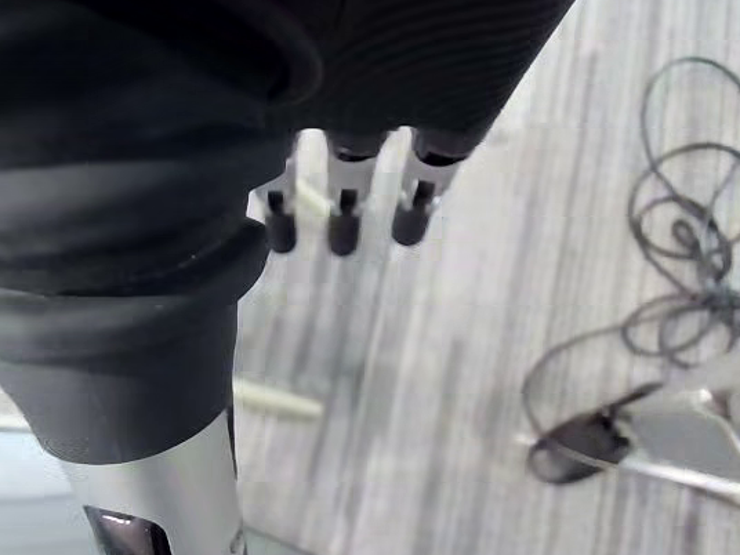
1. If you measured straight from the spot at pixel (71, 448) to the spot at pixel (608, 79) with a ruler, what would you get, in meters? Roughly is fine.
0.85 m
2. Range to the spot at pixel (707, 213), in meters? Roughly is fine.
0.63 m
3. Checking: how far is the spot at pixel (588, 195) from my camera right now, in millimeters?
682 mm
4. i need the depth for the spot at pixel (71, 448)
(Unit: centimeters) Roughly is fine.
6 cm
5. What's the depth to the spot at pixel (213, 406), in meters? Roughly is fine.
0.07 m
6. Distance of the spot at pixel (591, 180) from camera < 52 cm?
no
